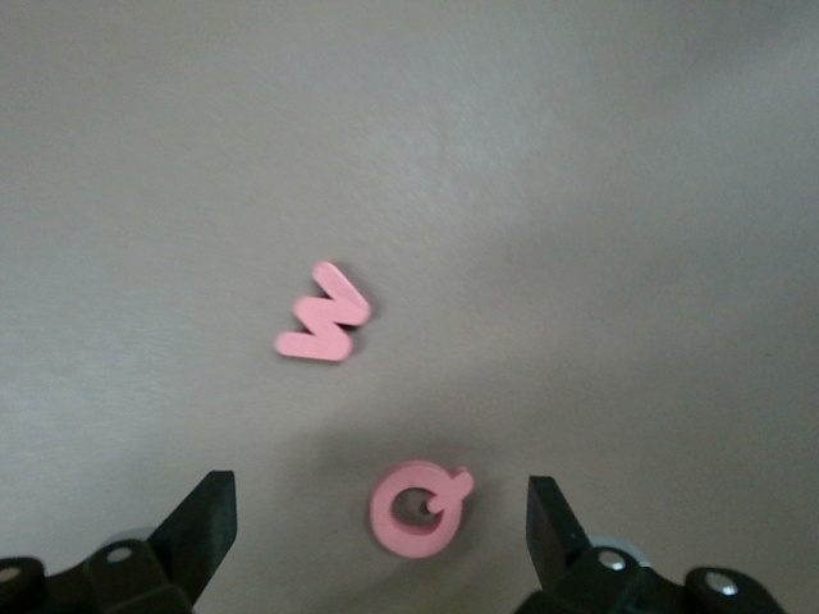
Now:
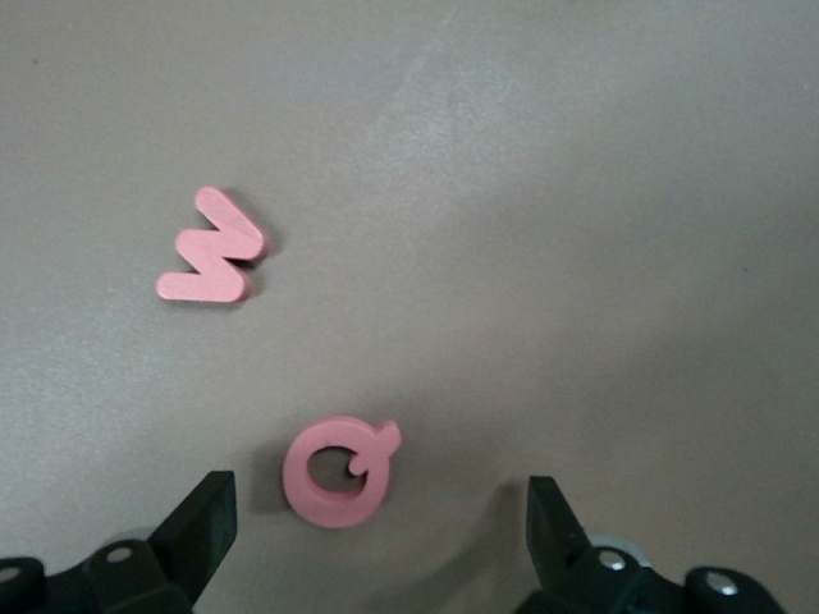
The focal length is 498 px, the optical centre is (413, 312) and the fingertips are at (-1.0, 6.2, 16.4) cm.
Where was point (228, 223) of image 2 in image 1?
[340, 293]
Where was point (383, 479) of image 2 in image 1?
[456, 517]
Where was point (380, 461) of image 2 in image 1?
[455, 502]
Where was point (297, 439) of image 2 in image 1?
[384, 480]
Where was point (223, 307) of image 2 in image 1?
[331, 364]
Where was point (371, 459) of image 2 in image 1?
[447, 501]
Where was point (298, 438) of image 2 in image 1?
[385, 478]
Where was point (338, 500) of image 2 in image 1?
[417, 534]
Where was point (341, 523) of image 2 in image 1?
[419, 554]
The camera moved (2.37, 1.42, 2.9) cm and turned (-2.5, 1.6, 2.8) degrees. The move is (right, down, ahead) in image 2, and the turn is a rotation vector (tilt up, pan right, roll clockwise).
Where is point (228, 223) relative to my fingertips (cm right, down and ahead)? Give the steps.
Same point in image 1: (340, 293)
Lens distortion: small
Corrected for the turn = (340, 293) rotated by (2.5, -1.6, -2.8) degrees = (324, 275)
Disparity in x = 324 - 228 = 96 px
Pixels from centre = 324 - 413 = -89 px
Depth = (focal length * move right - pixels from centre * move ahead) / disparity = (498 * 2.37 - (-89) * 2.9) / 96 = (1180.26 - (-258.1)) / 96 = 1438.36 / 96 = 15.0 cm
Right of the camera = (x - centre x) * depth / focal length = (228 - 413) * 15.0 / 498 = -5.6 cm
Down from the camera = (y - centre y) * depth / focal length = (223 - 312) * 15.0 / 498 = -2.7 cm
Offset = (right, down, depth) - fingertips = (-5.6, -2.7, 15.0) - (-1.0, 6.2, 16.4) = (-4.6, -8.9, -1.4) cm
Between the fingers? no
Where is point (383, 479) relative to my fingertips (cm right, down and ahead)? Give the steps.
Same point in image 1: (456, 517)
Lens distortion: small
Corrected for the turn = (456, 517) rotated by (2.5, -1.6, -2.8) degrees = (451, 490)
Disparity in x = 451 - 383 = 68 px
Pixels from centre = 451 - 413 = 38 px
Depth = (focal length * move right - pixels from centre * move ahead) / disparity = (498 * 2.37 - 38 * 2.9) / 68 = (1180.26 - 110.2) / 68 = 1070.06 / 68 = 15.7 cm
Right of the camera = (x - centre x) * depth / focal length = (383 - 413) * 15.7 / 498 = -0.9 cm
Down from the camera = (y - centre y) * depth / focal length = (479 - 312) * 15.7 / 498 = 5.3 cm
Offset = (right, down, depth) - fingertips = (-0.9, 5.3, 15.7) - (-1.0, 6.2, 16.4) = (0.1, -0.9, -0.7) cm
Between the fingers? yes
